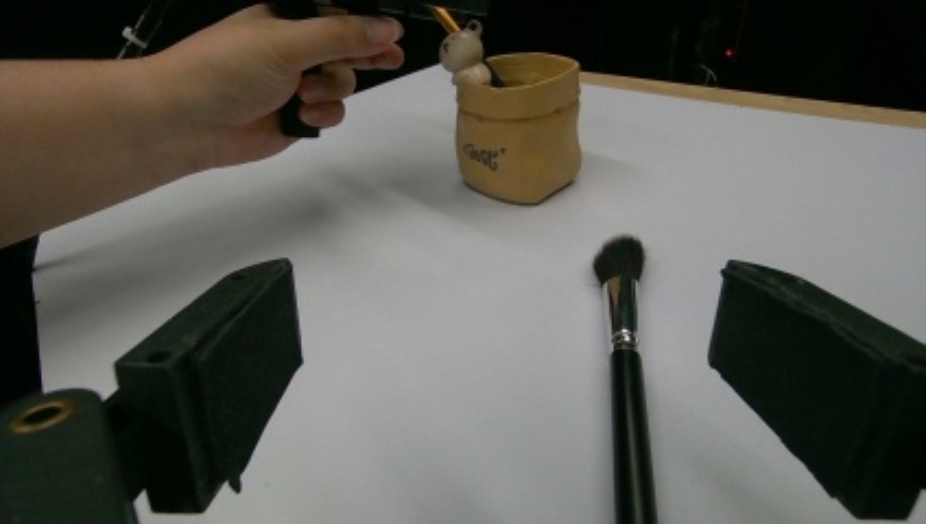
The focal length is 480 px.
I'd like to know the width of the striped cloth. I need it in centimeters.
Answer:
not in this picture
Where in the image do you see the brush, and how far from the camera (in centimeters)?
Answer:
(625, 361), 17.7 centimeters
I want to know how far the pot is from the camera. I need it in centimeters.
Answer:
27.9 centimeters
